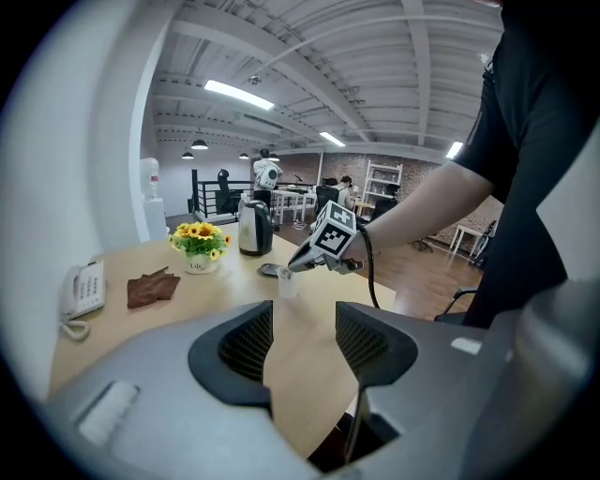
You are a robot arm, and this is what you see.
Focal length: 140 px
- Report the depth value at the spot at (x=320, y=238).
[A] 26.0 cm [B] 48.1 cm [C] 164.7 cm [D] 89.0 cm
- [A]
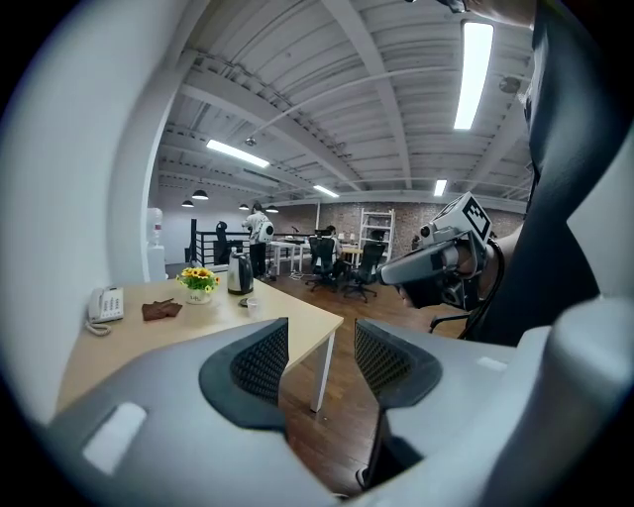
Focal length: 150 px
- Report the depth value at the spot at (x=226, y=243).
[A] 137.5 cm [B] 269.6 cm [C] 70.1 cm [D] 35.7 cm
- [B]
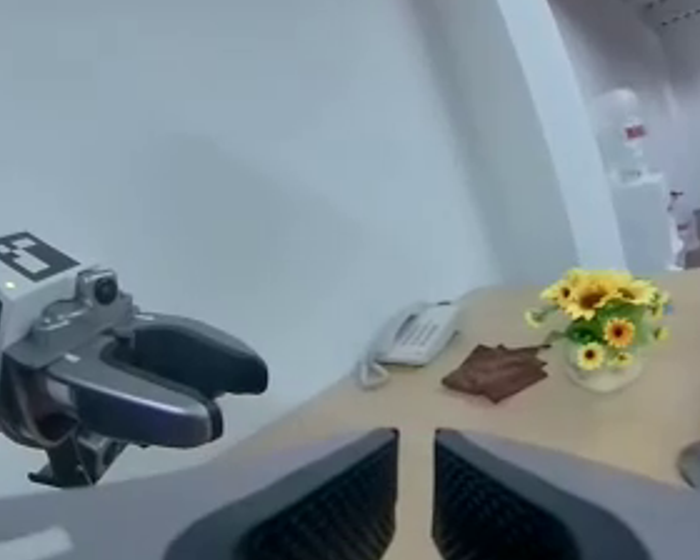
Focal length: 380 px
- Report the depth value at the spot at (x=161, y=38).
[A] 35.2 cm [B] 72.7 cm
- [B]
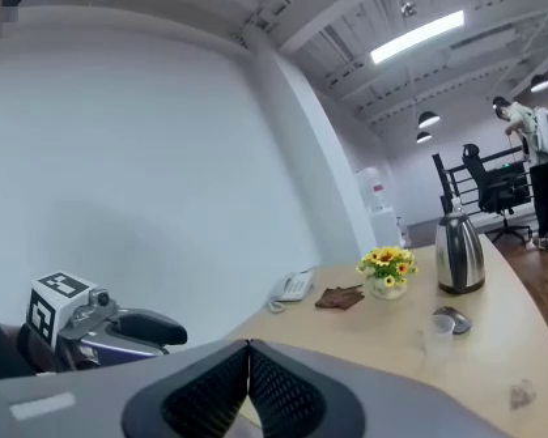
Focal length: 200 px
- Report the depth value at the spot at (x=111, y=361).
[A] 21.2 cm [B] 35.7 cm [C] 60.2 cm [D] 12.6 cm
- [D]
